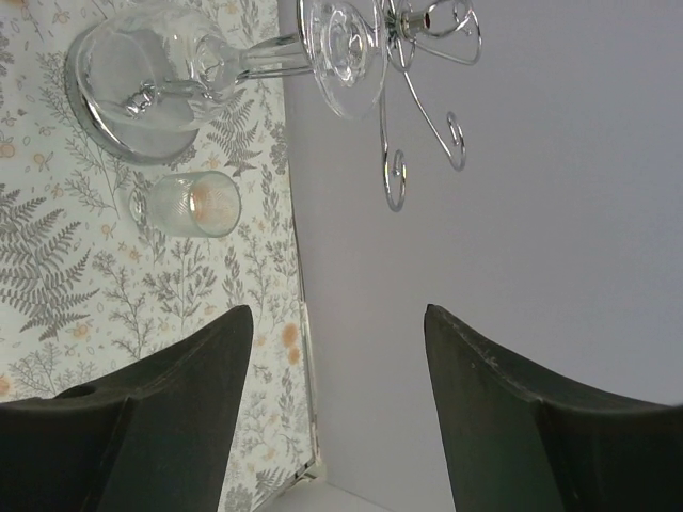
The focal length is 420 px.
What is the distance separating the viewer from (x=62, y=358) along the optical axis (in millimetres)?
414

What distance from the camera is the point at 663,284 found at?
450 mm

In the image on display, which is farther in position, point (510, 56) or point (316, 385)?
point (316, 385)

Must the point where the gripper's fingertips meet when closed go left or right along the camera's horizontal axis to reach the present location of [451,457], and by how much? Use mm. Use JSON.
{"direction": "right", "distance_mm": 32}

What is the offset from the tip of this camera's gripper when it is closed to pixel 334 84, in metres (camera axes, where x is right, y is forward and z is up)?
(-0.002, 0.049, 0.103)

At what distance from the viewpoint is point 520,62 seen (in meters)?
0.48

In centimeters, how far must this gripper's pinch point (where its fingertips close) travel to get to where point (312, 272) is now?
58.4

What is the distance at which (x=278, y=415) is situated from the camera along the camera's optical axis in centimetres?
69.0

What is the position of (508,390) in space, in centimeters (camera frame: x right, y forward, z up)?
(3.0, 7.6, -2.4)

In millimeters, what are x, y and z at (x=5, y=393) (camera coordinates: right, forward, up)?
(-305, 376, -120)

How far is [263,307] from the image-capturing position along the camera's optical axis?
0.65 m

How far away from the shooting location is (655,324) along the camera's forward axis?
1.512 feet

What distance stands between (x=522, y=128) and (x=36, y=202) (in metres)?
0.52

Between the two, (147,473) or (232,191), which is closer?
(147,473)

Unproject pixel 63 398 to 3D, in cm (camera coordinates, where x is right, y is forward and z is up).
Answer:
(-4.8, 7.2, -2.4)

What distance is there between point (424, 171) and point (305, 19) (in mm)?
415

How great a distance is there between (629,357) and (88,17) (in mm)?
689

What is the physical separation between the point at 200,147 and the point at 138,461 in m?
0.52

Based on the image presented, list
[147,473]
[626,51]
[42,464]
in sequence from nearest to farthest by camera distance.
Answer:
[42,464], [147,473], [626,51]

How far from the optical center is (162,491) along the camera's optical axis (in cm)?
7.7

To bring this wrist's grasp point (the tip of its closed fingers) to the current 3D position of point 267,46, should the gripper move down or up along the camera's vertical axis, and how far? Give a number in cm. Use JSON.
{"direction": "up", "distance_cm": 17.4}

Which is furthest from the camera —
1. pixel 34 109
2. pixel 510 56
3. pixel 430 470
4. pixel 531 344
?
pixel 430 470

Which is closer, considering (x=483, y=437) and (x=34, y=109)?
(x=483, y=437)

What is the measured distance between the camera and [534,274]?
20.56 inches

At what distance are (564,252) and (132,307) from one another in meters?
0.51

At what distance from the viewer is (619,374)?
0.49 meters

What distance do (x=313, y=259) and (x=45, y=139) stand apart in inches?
16.57
